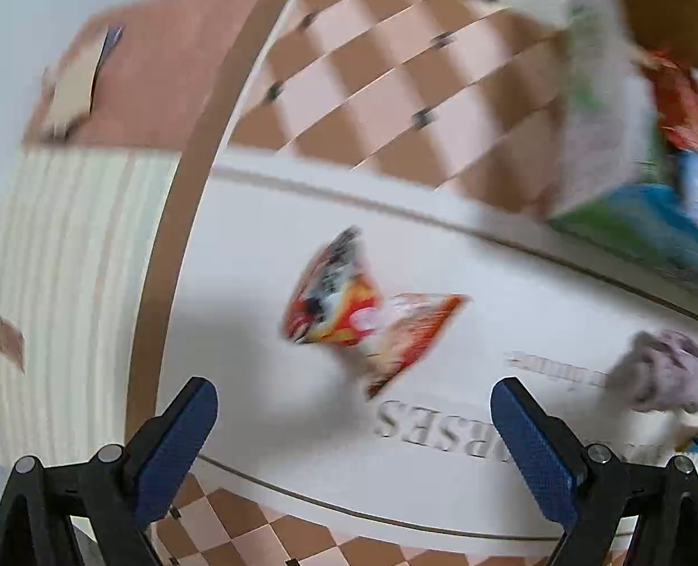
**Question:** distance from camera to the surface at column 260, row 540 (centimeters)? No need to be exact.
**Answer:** Roughly 22 cm from the viewpoint.

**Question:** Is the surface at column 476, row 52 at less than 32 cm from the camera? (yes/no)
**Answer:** yes

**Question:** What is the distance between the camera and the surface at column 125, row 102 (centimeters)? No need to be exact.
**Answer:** Roughly 25 cm from the viewpoint.

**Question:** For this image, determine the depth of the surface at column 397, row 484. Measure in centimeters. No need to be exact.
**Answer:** It's roughly 21 cm from the lens.

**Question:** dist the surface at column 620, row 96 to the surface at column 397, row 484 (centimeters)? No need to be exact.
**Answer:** Estimated: 27 cm.

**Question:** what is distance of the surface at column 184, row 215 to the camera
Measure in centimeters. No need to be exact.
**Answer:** Close to 23 cm.

